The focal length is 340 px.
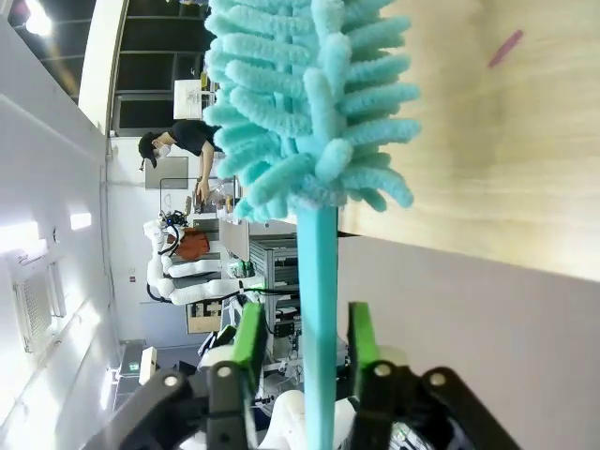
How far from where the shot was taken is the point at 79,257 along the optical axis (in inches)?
151.20

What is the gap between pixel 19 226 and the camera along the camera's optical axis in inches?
79.81

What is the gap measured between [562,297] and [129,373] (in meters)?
6.016

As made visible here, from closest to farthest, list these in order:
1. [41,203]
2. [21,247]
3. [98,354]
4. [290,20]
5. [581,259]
[290,20]
[581,259]
[21,247]
[41,203]
[98,354]

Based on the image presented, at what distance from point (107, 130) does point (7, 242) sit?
394.6cm

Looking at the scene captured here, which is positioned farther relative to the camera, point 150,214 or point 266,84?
point 150,214

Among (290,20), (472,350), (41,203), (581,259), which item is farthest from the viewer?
(41,203)

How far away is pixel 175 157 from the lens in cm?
590.0

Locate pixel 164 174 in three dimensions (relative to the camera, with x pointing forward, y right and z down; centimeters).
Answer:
(586.3, -250.4, -105.2)

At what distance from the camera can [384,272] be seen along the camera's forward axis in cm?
82.2

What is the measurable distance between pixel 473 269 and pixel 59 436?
11.889ft

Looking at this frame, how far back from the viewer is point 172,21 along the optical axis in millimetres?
4964

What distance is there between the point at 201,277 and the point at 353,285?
2234 millimetres

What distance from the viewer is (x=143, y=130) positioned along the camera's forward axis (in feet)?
18.254

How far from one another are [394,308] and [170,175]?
588.4 cm

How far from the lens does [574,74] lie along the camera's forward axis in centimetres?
10.7

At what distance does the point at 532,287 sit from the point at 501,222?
39.1 centimetres

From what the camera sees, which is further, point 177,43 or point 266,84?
point 177,43

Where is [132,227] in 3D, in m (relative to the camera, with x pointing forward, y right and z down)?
(5.732, -3.086, -0.083)

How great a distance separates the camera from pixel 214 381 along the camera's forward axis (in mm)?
94

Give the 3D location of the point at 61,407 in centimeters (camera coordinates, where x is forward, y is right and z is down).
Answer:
(243.7, -236.8, 174.2)

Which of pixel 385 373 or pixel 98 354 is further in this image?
pixel 98 354

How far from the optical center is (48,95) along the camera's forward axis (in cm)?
248.6
